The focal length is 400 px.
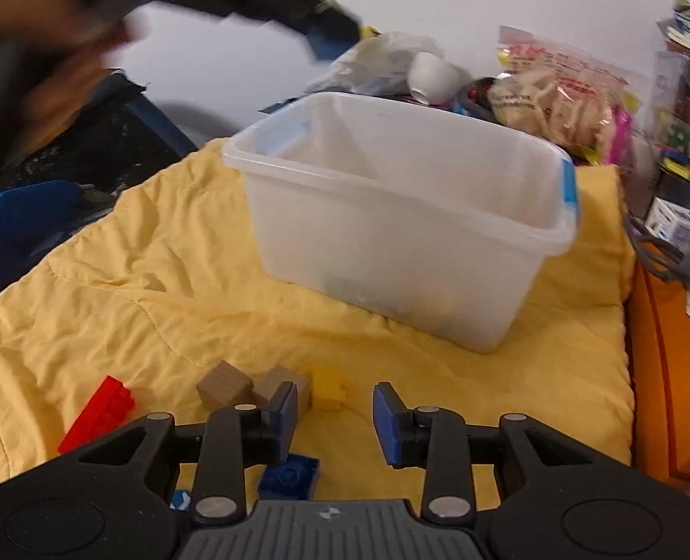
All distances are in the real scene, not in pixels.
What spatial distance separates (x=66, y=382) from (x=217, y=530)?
29.8 centimetres

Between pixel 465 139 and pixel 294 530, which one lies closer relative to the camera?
pixel 294 530

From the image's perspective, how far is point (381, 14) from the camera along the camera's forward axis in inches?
25.22

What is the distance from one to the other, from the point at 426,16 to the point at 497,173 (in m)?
0.454

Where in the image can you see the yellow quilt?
(127, 282)

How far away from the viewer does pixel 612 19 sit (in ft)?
1.459

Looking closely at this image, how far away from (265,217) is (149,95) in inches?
39.16

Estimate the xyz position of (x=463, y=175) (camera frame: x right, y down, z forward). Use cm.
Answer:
(11.9, -10.6, 38.1)

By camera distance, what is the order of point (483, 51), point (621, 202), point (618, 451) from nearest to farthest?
point (618, 451)
point (621, 202)
point (483, 51)

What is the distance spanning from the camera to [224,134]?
0.990 metres

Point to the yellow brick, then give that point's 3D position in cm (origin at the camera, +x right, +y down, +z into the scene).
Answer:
(328, 387), at (-1.1, 7.3, 26.5)

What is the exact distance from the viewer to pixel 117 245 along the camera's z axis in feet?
1.270

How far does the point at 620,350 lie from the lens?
298mm

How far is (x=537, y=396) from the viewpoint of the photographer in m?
0.271

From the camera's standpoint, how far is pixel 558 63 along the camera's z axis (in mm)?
482

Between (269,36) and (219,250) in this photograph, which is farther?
(269,36)

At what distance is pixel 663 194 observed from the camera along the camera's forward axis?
0.472 metres

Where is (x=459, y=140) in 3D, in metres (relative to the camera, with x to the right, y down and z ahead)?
(0.112, -0.137, 0.362)

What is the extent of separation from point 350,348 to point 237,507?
255mm
